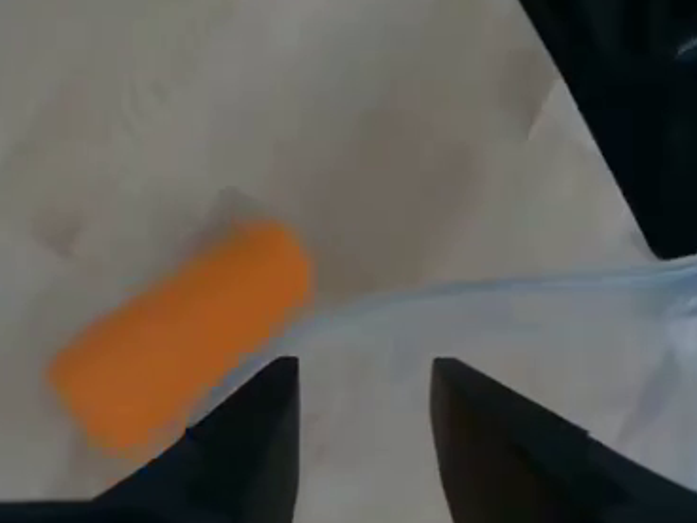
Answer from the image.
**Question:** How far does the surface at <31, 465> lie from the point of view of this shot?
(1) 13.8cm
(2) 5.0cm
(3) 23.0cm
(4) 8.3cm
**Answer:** (3) 23.0cm

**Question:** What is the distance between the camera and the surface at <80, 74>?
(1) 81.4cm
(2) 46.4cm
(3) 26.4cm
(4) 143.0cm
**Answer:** (3) 26.4cm

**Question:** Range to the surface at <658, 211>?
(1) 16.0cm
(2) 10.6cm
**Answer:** (2) 10.6cm

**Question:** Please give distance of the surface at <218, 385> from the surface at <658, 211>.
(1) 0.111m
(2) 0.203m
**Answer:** (2) 0.203m

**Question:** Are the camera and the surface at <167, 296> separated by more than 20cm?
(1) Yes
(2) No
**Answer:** (1) Yes

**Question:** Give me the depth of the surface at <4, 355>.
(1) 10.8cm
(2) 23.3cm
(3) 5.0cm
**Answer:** (2) 23.3cm

